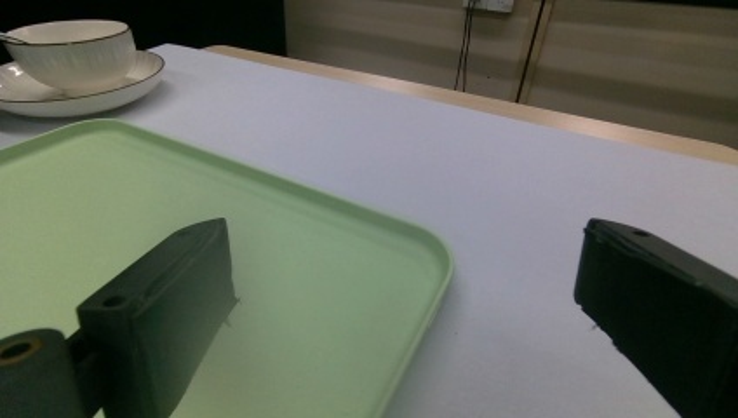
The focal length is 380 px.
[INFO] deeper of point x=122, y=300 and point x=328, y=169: point x=328, y=169
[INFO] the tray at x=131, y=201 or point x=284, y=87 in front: the tray at x=131, y=201
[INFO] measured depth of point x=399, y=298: 0.210 m
